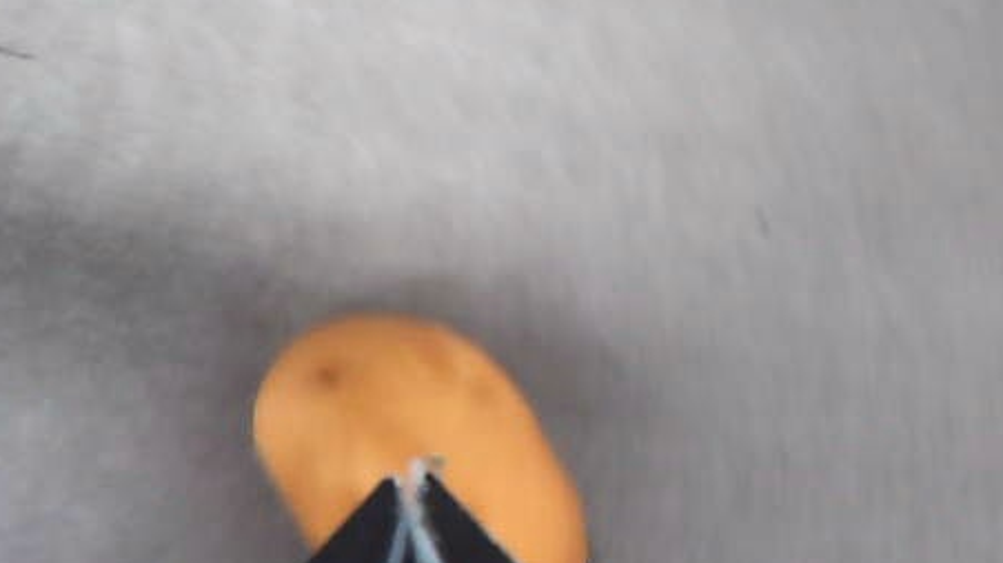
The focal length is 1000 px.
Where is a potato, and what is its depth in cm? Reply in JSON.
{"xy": [380, 411], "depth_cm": 21.6}
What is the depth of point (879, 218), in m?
0.315
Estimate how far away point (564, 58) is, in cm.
32.1
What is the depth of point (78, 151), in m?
0.286
